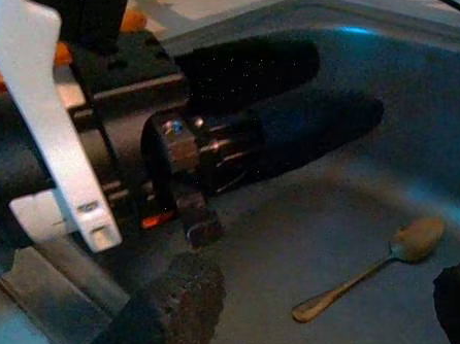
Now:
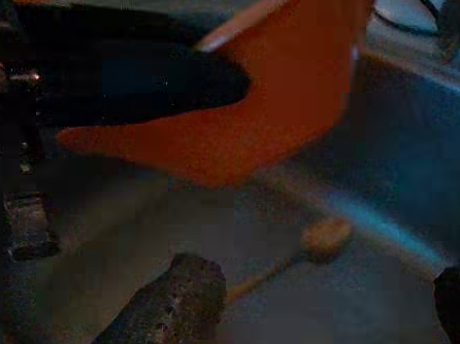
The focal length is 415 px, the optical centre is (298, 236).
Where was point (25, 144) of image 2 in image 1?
moved
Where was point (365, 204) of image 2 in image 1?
[456, 201]
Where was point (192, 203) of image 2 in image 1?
[284, 210]
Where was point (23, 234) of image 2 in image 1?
moved
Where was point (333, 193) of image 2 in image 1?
[422, 192]
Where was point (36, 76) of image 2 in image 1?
moved
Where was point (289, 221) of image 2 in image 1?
[378, 223]
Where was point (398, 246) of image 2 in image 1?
out of view
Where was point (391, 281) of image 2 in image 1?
out of view
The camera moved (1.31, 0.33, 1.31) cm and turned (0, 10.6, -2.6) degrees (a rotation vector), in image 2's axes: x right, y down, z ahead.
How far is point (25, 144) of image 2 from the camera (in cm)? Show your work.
Same point in image 1: it moved, so can't triangulate
Depth by eye ≈ 12.3 cm
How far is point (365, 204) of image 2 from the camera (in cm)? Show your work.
Same point in image 1: (456, 201)
Lens distortion: small
Corrected for the turn = (456, 201) rotated by (0, -10.6, 2.6) degrees = (374, 208)
Parallax in x = 374 − 365 = 9 px, too small to triangulate
Depth by eye ≈ 44.9 cm
